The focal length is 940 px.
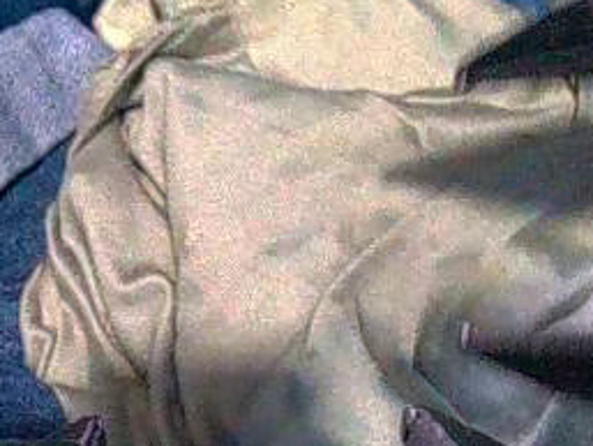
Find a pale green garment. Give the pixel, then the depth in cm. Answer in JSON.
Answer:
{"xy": [289, 218], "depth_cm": 20.4}

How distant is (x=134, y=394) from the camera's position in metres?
0.20

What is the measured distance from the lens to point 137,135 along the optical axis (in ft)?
0.73

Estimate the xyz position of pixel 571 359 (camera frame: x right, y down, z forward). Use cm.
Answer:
(3.8, 2.0, 14.0)

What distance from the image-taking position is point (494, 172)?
0.21 meters

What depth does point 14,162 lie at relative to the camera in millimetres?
238

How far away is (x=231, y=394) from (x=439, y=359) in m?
0.04

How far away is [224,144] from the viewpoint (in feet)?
0.70

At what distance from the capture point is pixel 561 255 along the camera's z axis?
0.19 meters

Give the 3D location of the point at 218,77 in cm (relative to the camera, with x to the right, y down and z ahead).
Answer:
(-1.9, -3.3, 22.4)

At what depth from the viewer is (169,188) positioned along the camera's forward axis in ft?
0.69

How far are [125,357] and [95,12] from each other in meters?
0.10

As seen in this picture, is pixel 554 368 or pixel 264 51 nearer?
pixel 554 368

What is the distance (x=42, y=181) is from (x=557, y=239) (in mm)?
127

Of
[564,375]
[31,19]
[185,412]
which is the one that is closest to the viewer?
[564,375]

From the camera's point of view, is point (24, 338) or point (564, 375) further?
point (24, 338)

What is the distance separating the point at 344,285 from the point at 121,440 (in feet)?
0.19

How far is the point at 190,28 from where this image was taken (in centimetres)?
23.7
